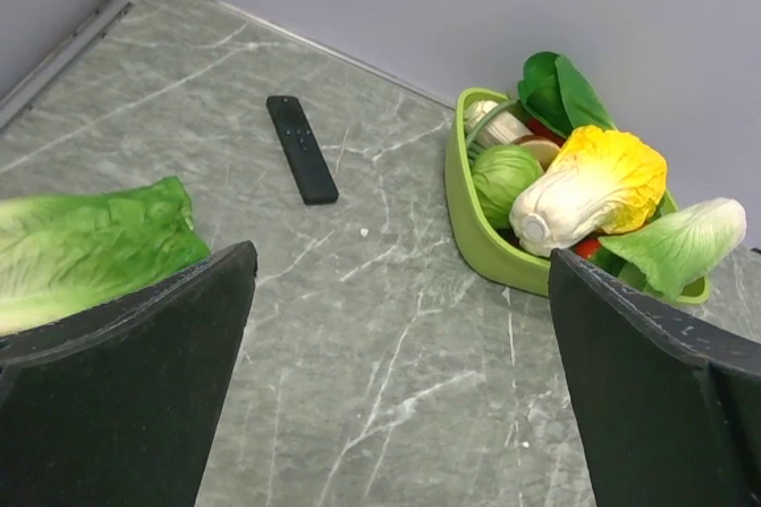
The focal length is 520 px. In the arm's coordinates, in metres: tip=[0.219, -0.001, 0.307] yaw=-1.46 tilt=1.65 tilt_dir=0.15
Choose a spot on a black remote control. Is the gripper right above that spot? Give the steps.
Black remote control: pixel (307, 163)
Going straight down, the gripper lands at: (207, 501)
Error right in the picture ≈ 0.007 m
Error up in the picture ≈ 0.324 m
Picture right, in the arm's axes = (cos(yaw), sin(yaw)) = (cos(-1.46), sin(-1.46)) = (0.111, -0.994)
Picture up, in the arm's axes = (-sin(yaw), cos(yaw)) = (0.994, 0.111)
Move = error right × picture right + error up × picture up = 0.007 × (0.111, -0.994) + 0.324 × (0.994, 0.111) = (0.323, 0.029) m
New position = tip + move = (0.219, -0.001) + (0.323, 0.029) = (0.542, 0.028) m
Distance to move = √(0.323² + 0.029²) = 0.324 m
Lined up (within 0.02 m)? 0.324 ≥ 0.02, so no
